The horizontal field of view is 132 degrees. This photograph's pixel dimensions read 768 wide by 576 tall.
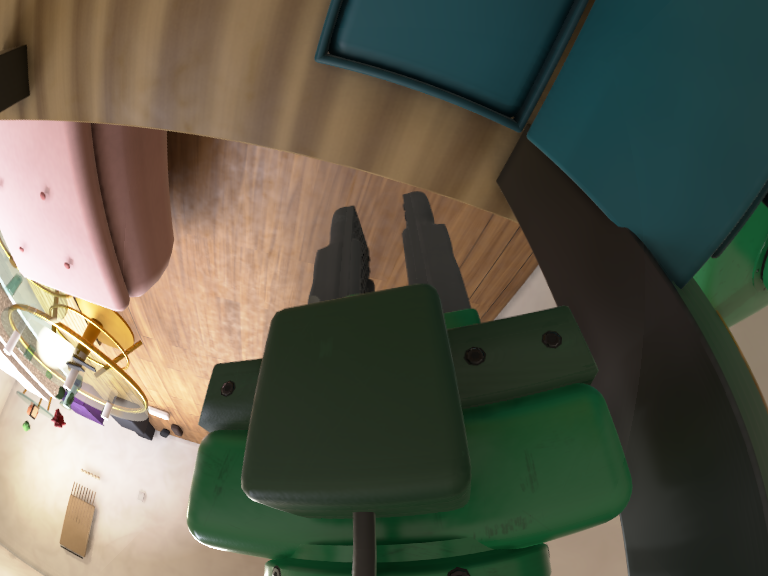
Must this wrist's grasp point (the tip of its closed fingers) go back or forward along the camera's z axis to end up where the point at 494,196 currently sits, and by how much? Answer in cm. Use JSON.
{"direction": "forward", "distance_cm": 7.2}

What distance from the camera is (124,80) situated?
0.15m

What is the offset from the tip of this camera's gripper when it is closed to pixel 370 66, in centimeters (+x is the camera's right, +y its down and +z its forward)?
(-0.7, -8.2, -1.3)

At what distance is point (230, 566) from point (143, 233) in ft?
13.33

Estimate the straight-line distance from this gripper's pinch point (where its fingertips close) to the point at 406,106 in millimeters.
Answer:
87

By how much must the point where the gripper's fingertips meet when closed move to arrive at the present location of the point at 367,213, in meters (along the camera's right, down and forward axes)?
(-0.060, -0.241, 1.032)

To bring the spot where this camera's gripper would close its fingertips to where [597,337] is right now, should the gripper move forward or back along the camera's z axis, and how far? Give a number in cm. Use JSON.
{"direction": "back", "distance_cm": 4.8}

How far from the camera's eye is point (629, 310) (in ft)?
0.31

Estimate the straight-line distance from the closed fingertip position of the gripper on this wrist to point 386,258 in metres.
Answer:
1.19

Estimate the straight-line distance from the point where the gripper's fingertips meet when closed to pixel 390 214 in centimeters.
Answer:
106.1

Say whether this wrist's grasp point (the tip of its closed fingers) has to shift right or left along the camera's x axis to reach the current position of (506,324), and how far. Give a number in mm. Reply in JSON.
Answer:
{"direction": "right", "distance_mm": 27}

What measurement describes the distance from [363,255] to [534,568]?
5.06 inches

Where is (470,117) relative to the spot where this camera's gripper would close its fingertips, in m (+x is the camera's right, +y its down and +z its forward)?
(0.054, -0.077, 0.031)

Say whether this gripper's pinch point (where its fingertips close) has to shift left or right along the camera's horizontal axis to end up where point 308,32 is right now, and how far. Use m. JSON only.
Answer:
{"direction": "left", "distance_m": 0.044}

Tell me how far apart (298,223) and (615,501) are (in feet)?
4.16

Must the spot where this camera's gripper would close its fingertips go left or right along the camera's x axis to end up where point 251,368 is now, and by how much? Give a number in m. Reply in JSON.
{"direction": "left", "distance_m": 0.035}

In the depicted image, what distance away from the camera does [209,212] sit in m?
1.17

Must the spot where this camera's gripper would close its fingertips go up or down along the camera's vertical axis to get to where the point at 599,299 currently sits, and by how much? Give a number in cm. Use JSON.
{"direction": "down", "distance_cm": 3.5}

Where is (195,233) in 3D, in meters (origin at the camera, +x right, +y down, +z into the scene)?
(-0.801, -0.231, 1.244)

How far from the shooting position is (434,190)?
0.23 m
